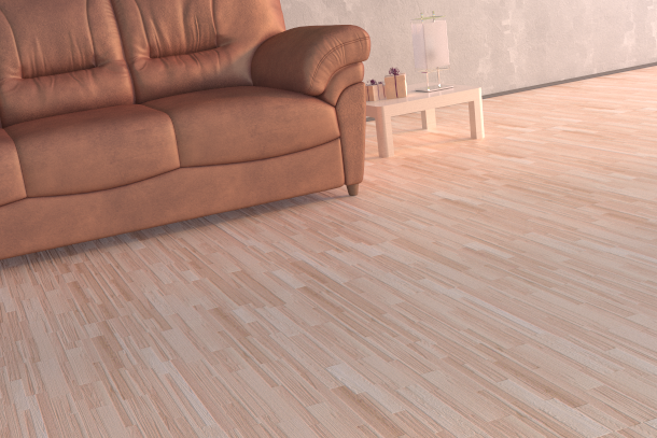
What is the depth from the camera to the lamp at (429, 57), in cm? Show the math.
Edges: (427, 16), (435, 91)
Physical size across the line of sight ≈ 36.8 cm
Size in pixels = sqrt((435 - 427)^2 + (91 - 16)^2) = 75 px
Focal length ≈ 960 px
Depth = focal length * physical size / size in pixels = 960 * 36.8 / 75 = 471.0 cm
